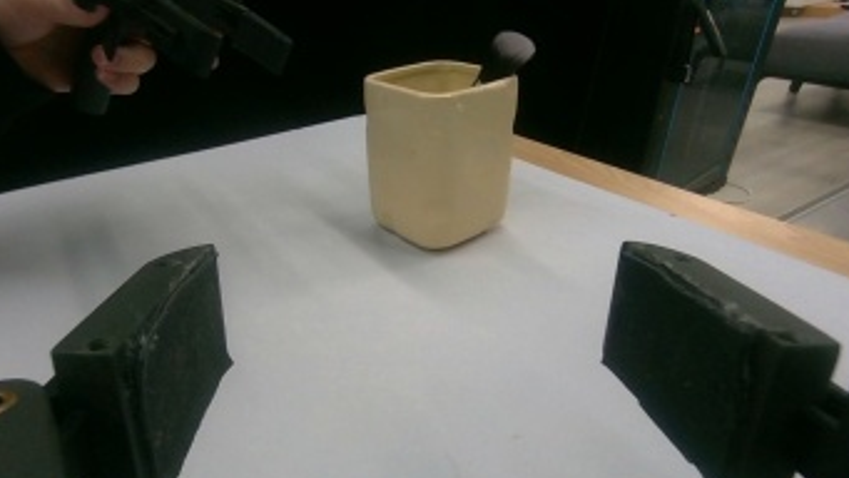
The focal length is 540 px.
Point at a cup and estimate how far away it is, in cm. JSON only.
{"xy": [436, 153], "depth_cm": 34.0}
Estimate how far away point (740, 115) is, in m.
1.98
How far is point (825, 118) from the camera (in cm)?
290.9
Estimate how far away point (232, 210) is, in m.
0.46
